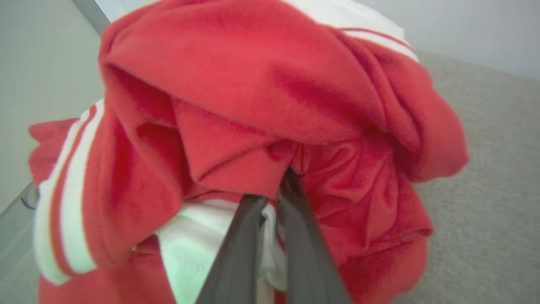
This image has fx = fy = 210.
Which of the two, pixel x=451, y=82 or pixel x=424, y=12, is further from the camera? Farther: pixel x=424, y=12
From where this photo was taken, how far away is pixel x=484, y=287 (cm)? Maybe 9.1 cm.
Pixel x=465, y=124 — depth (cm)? 14.4 cm or so.
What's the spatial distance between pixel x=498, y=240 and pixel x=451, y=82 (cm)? It comes to 14.1 cm.
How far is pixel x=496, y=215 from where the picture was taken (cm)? The camera is 10.8 cm from pixel x=496, y=215.
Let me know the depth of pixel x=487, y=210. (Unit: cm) Approximately 11.0 cm.
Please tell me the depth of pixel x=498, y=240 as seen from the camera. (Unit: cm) Close to 10.1 cm.
